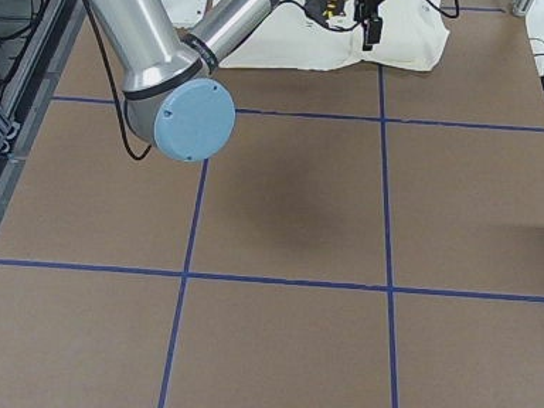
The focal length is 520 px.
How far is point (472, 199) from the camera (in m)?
1.12
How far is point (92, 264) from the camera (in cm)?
103.4
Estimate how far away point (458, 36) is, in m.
1.40
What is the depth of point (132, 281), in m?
1.01
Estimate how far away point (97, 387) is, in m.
0.91
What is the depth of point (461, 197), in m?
1.12
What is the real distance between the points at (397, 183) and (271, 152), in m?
0.29
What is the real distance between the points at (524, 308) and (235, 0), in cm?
77.6
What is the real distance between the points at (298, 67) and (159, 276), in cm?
60.8
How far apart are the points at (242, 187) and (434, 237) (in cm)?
41.1
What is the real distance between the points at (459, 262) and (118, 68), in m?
0.92
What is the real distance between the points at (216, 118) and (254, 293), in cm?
43.7
